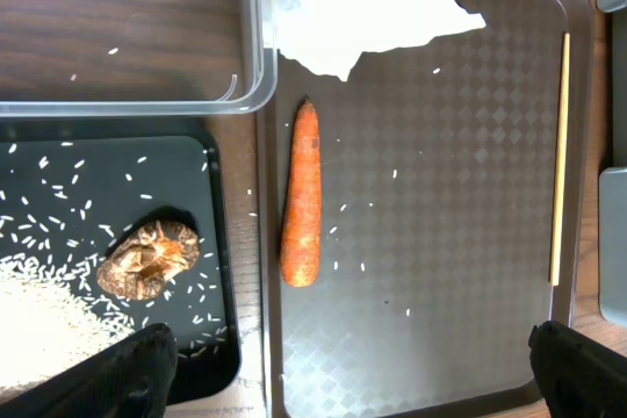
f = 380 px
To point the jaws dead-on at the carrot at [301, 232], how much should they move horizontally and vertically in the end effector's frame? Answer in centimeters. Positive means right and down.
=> [-4.0, 6.4]
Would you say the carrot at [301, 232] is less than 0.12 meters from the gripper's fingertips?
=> No
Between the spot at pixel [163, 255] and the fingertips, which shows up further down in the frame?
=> The fingertips
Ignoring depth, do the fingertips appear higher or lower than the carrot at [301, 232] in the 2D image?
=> Lower
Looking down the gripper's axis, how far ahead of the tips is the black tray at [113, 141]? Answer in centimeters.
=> 17.3
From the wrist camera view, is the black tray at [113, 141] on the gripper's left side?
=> Yes
